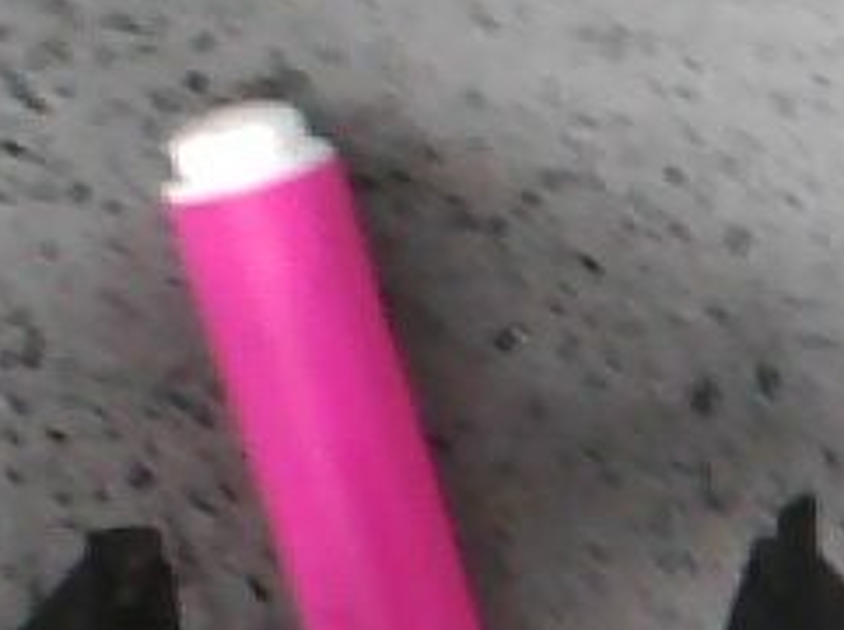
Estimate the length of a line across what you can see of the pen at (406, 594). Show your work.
Physical size ≈ 1.5 cm
Endpoints: (306, 626), (466, 576)
Size in pixels = √((466 - 306)² + (626 - 576)²) = 168 px
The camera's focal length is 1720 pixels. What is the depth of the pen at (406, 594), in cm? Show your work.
Distance from the camera = focal length × physical size / size in pixels = 1720 × 1.5 / 168 = 15.4 cm
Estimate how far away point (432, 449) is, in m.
0.171
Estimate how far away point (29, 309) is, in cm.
15.7
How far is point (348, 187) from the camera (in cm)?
16.7
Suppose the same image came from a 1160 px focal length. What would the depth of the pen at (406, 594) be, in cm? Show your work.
Distance from the camera = focal length × physical size / size in pixels = 1160 × 1.5 / 168 = 10.4 cm
